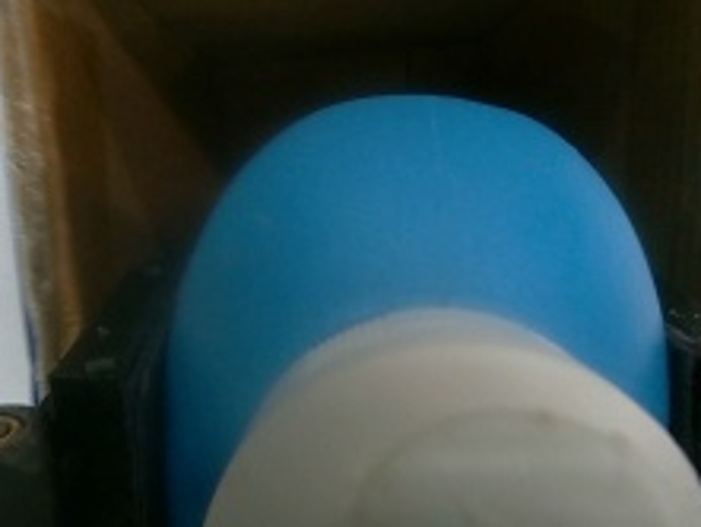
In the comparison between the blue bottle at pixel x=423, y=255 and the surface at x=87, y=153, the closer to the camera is the blue bottle at pixel x=423, y=255.
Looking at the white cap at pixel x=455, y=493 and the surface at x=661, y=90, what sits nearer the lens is the white cap at pixel x=455, y=493.
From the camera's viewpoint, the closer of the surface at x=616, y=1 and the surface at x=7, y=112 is the surface at x=7, y=112.
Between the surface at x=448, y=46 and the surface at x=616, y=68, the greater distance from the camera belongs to the surface at x=448, y=46.
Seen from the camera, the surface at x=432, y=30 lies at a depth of 20.9 cm.
